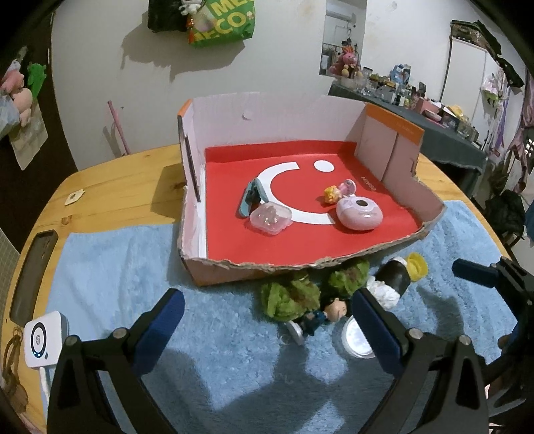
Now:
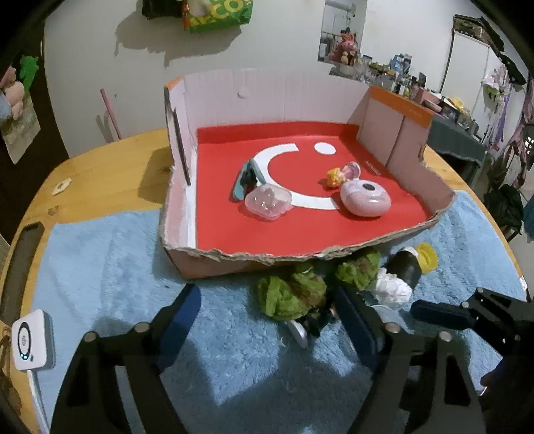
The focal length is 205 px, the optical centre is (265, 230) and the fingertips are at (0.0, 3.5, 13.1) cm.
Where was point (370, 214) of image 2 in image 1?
[363, 228]
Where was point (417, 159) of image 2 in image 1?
[410, 174]
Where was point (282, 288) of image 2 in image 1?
[281, 293]
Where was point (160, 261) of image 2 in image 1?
[175, 270]
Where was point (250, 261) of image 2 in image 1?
[254, 269]
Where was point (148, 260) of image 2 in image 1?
[163, 269]
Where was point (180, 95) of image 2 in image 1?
[190, 119]
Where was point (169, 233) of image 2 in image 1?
[185, 245]
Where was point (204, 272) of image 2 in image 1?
[214, 279]
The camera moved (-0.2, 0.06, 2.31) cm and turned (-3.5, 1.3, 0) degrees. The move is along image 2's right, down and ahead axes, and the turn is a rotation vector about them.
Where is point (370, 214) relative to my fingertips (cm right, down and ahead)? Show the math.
In image 1: (363, 228)
Lens distortion: too large to triangulate
Depth ≈ 17.6 cm
Right of the camera ≈ 9.9 cm
Down from the camera ≈ -1.5 cm
From the fingertips = (right, down, depth) - fingertips = (9.9, -1.5, 17.6) - (0.0, 3.5, 13.1) = (9.9, -5.0, 4.5) cm
Between the fingers? no
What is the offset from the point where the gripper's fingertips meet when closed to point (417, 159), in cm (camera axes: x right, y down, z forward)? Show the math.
In image 1: (410, 174)
Lens distortion: too large to triangulate
Depth ≈ 19.8 cm
Right of the camera ≈ 19.5 cm
Down from the camera ≈ -9.1 cm
From the fingertips = (right, down, depth) - fingertips = (19.5, -9.1, 19.8) - (0.0, 3.5, 13.1) = (19.5, -12.6, 6.7) cm
Between the fingers? no
